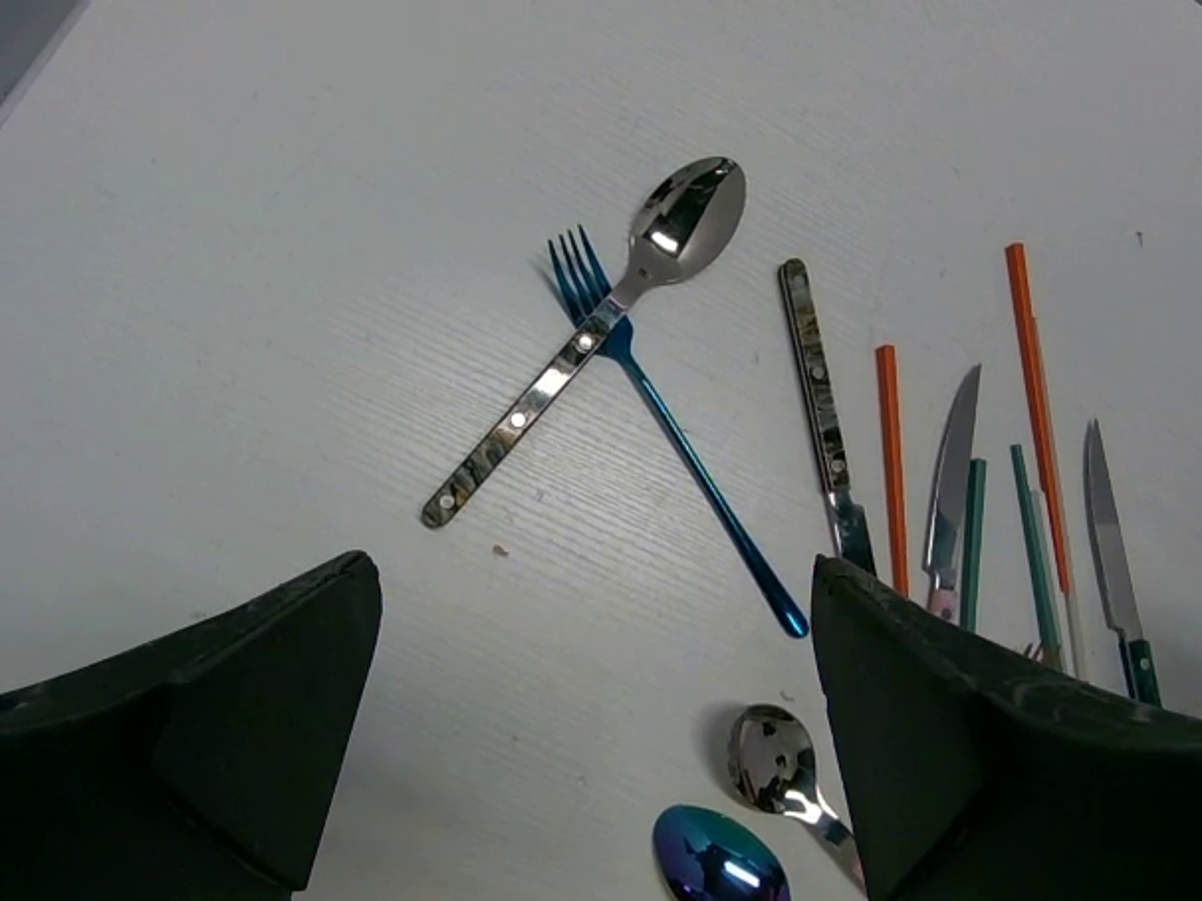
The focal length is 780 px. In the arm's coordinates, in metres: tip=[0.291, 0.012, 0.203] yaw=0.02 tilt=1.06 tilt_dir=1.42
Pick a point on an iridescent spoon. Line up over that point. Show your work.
Iridescent spoon: pixel (724, 878)
Going straight down, the gripper lands at: (477, 588)
Offset right in the image ≈ 0.109 m
Offset up in the image ≈ -0.124 m
Image right, in the arm's axes = (cos(yaw), sin(yaw)) = (cos(0.02), sin(0.02)) = (1.000, 0.020)
Image up, in the arm's axes = (-sin(yaw), cos(yaw)) = (-0.020, 1.000)
Move = offset right × image right + offset up × image up = 0.109 × (1.000, 0.020) + (-0.124) × (-0.020, 1.000) = (0.111, -0.122) m
Target = tip + move = (0.291, 0.012) + (0.111, -0.122) = (0.402, -0.110) m
Distance to move = √(0.111² + (-0.122)²) = 0.165 m
Lined up before the move (within 0.02 m)? 0.165 ≥ 0.02, so no
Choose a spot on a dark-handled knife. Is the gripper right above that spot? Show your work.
Dark-handled knife: pixel (853, 544)
Going straight down, the gripper lands at: (477, 588)
Offset right in the image ≈ 0.178 m
Offset up in the image ≈ 0.021 m
Image right, in the arm's axes = (cos(yaw), sin(yaw)) = (cos(0.02), sin(0.02)) = (1.000, 0.020)
Image up, in the arm's axes = (-sin(yaw), cos(yaw)) = (-0.020, 1.000)
Move = offset right × image right + offset up × image up = 0.178 × (1.000, 0.020) + 0.021 × (-0.020, 1.000) = (0.178, 0.025) m
Target = tip + move = (0.291, 0.012) + (0.178, 0.025) = (0.469, 0.037) m
Distance to move = √(0.178² + 0.025²) = 0.180 m
Lined up (within 0.02 m)? 0.180 ≥ 0.02, so no
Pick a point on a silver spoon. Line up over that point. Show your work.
Silver spoon: pixel (685, 223)
Going straight down, the gripper lands at: (477, 588)
Offset right in the image ≈ 0.085 m
Offset up in the image ≈ 0.164 m
Image right, in the arm's axes = (cos(yaw), sin(yaw)) = (cos(0.02), sin(0.02)) = (1.000, 0.020)
Image up, in the arm's axes = (-sin(yaw), cos(yaw)) = (-0.020, 1.000)
Move = offset right × image right + offset up × image up = 0.085 × (1.000, 0.020) + 0.164 × (-0.020, 1.000) = (0.082, 0.166) m
Target = tip + move = (0.291, 0.012) + (0.082, 0.166) = (0.373, 0.178) m
Distance to move = √(0.082² + 0.166²) = 0.185 m
Lined up before the move (within 0.02 m)? 0.185 ≥ 0.02, so no
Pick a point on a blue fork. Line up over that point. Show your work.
Blue fork: pixel (584, 286)
Going straight down, the gripper lands at: (477, 588)
Offset right in the image ≈ 0.043 m
Offset up in the image ≈ 0.136 m
Image right, in the arm's axes = (cos(yaw), sin(yaw)) = (cos(0.02), sin(0.02)) = (1.000, 0.020)
Image up, in the arm's axes = (-sin(yaw), cos(yaw)) = (-0.020, 1.000)
Move = offset right × image right + offset up × image up = 0.043 × (1.000, 0.020) + 0.136 × (-0.020, 1.000) = (0.040, 0.137) m
Target = tip + move = (0.291, 0.012) + (0.040, 0.137) = (0.331, 0.149) m
Distance to move = √(0.040² + 0.137²) = 0.143 m
Lined up before the move (within 0.02 m)? 0.143 ≥ 0.02, so no
